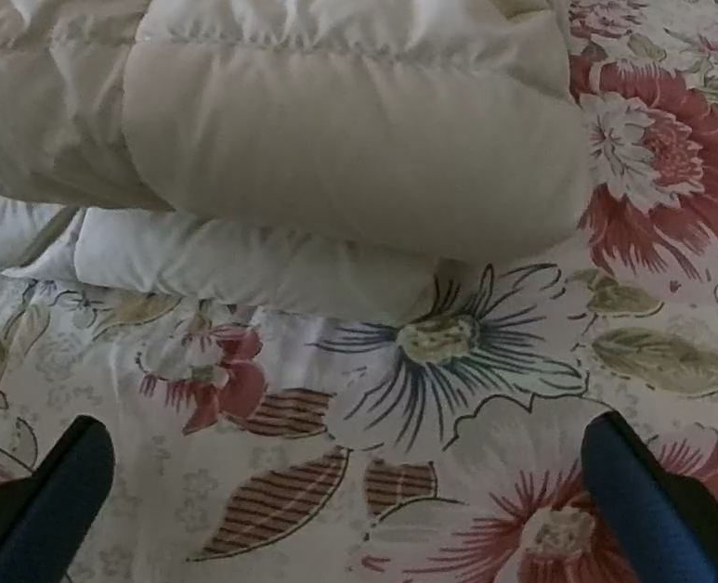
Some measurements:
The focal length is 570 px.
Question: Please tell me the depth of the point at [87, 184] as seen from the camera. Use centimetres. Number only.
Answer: 10.4

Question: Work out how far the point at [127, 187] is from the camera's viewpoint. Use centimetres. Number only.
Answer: 10.5

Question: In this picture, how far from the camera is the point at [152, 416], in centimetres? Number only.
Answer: 13.7

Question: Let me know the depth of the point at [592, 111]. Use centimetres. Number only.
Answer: 20.0

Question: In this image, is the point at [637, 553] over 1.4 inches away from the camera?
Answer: yes

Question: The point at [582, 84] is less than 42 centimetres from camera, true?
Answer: yes

